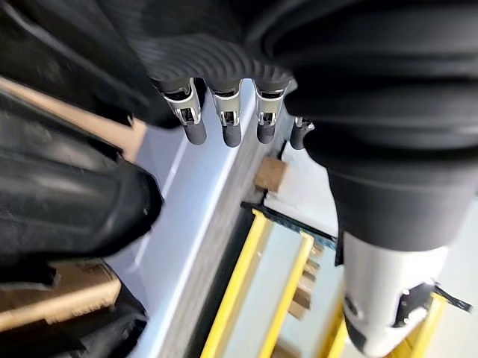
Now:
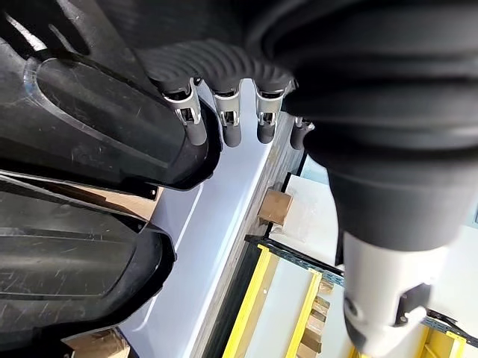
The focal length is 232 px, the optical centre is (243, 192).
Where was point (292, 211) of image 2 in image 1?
[287, 178]
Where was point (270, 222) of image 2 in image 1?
[265, 189]
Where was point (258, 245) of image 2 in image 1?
[253, 211]
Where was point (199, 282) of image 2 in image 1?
[186, 227]
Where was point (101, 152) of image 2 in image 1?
[76, 77]
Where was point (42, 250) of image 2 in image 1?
[22, 175]
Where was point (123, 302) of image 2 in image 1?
[111, 240]
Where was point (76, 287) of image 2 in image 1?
[61, 218]
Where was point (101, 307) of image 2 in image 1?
[88, 242]
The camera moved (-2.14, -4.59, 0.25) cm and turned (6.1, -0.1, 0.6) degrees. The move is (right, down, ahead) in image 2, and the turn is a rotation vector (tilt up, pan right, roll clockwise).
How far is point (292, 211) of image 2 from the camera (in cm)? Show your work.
Same point in image 1: (287, 178)
Lens distortion: small
Corrected for the turn = (287, 178) rotated by (-6.1, 0.1, -0.6) degrees = (287, 202)
Shift in y = 202 - 211 = -9 px, too small to triangulate
Depth ~ 122.3 cm
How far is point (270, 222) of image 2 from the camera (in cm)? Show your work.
Same point in image 1: (265, 189)
Lens distortion: small
Corrected for the turn = (265, 189) rotated by (-6.1, 0.1, -0.6) degrees = (266, 214)
Shift in y = 214 - 222 = -8 px, too small to triangulate
Depth ~ 118.6 cm
